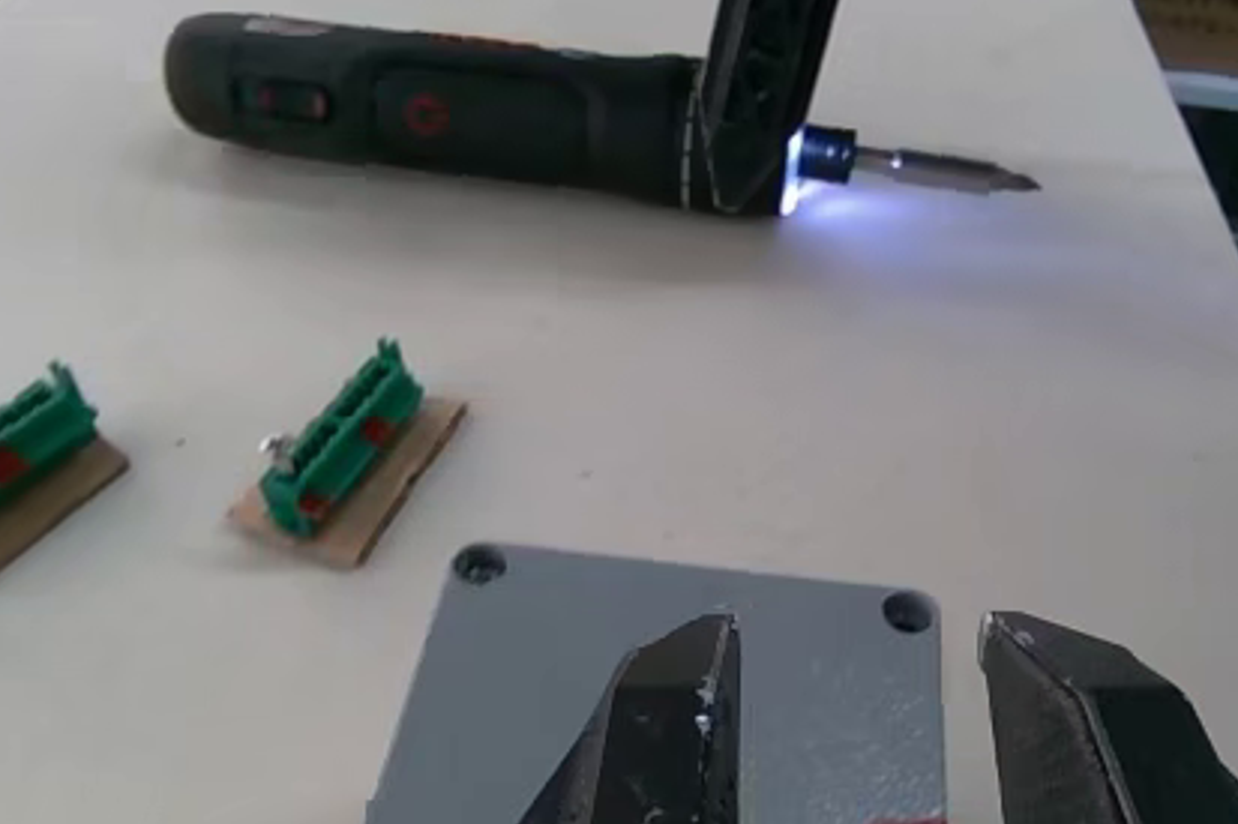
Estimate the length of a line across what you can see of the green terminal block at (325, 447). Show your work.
True size ~ 4.3 cm
Edge pixels: (267, 513), (400, 363)
Apparent size = sqrt((400 - 267)**2 + (513 - 363)**2) = 200 px
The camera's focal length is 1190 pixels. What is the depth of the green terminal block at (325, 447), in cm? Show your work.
Distance = focal length * true size / apparent size = 1190 * 4.3 / 200 = 25.6 cm
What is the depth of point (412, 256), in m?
0.303
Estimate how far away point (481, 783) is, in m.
0.148
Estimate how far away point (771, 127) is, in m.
0.298
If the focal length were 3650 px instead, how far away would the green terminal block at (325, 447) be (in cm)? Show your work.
Distance = focal length * true size / apparent size = 3650 * 4.3 / 200 = 78.5 cm
